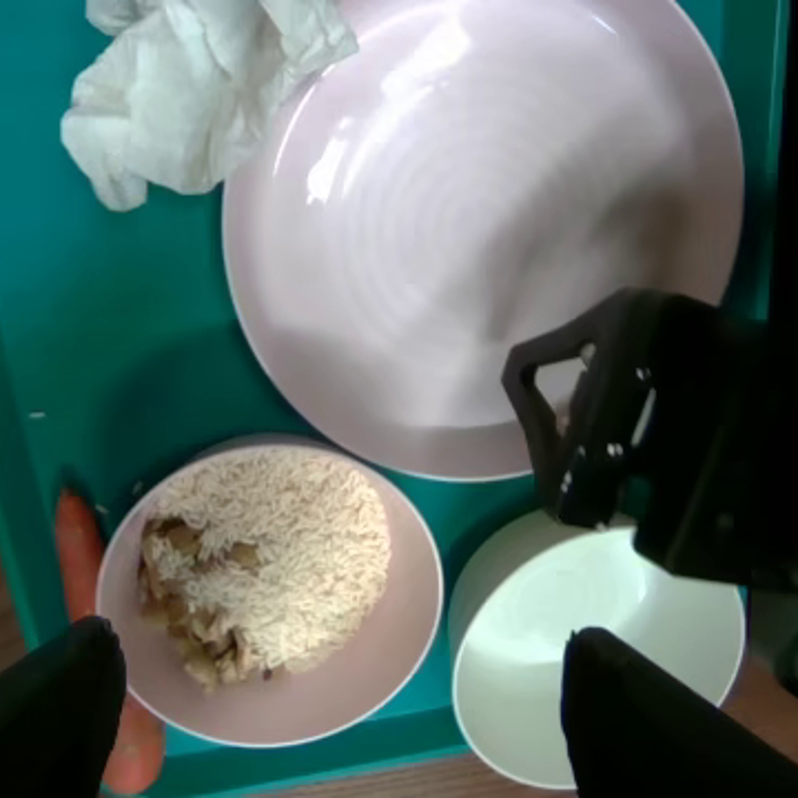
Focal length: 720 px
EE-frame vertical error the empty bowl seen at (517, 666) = Down by 0.166 m.
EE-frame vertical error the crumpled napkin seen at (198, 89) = Up by 0.061 m.
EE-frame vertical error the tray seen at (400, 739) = Down by 0.205 m.
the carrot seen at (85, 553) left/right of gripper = Left.
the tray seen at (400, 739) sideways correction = Right by 0.024 m.
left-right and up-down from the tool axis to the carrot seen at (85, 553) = Left by 0.096 m / down by 0.096 m.
